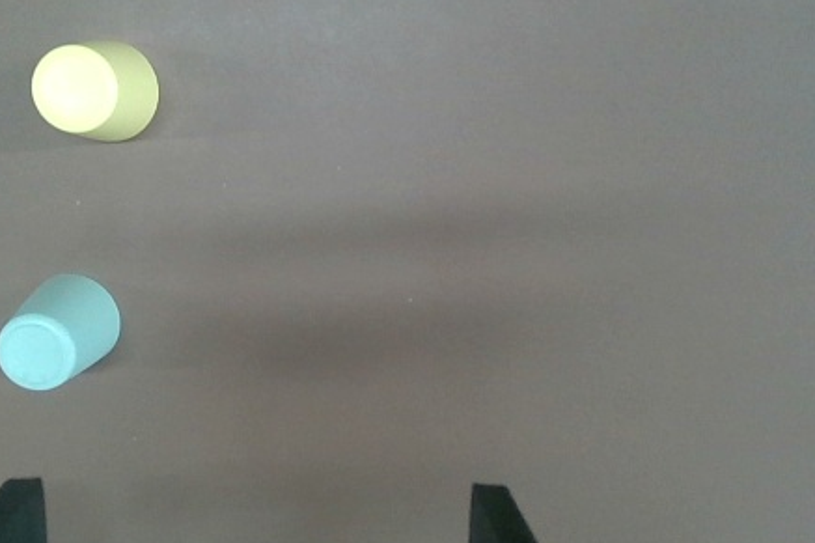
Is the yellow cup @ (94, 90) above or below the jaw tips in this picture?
above
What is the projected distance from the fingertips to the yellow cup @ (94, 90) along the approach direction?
32.2 centimetres
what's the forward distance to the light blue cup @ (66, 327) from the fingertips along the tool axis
33.9 centimetres
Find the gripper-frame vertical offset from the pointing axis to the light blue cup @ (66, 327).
4.2 centimetres down
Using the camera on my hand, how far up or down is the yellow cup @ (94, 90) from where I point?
11.9 centimetres up
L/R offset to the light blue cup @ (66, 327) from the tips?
15.8 centimetres left
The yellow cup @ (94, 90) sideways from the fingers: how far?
12.8 centimetres left
